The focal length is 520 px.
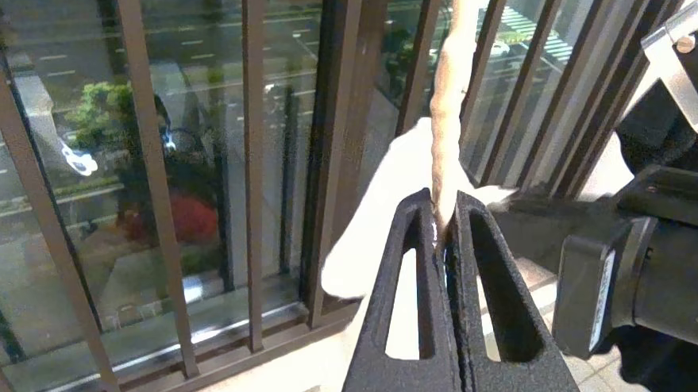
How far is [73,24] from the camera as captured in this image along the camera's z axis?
57.1cm

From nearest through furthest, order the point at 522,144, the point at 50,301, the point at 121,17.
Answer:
the point at 121,17
the point at 50,301
the point at 522,144

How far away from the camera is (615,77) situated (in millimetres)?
1130

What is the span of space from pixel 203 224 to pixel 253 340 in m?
0.32

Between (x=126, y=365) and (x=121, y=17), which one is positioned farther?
(x=126, y=365)

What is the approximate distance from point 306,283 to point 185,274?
0.26 m

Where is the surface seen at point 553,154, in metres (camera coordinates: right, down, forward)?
(0.490, -0.101, 1.224)

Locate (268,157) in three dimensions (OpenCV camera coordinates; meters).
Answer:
(-0.125, -0.058, 0.819)

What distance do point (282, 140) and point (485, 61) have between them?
0.36 m

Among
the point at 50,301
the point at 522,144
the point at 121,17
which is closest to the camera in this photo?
the point at 121,17

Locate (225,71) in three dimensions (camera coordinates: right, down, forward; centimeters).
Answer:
(-15.7, -15.8, 68.6)

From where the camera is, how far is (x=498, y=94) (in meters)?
0.98

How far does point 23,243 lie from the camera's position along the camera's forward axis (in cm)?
69.8

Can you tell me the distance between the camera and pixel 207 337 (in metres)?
1.02

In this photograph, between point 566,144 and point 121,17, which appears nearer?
point 121,17

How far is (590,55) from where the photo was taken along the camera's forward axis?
105.3 centimetres

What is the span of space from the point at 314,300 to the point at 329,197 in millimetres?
273

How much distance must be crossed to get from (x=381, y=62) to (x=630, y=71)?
66.1cm

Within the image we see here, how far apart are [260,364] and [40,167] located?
613mm

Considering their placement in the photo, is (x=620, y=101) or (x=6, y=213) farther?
(x=620, y=101)

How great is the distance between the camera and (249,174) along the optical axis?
79.7 centimetres

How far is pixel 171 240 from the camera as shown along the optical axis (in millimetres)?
797

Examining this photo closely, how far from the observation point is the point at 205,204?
814 millimetres
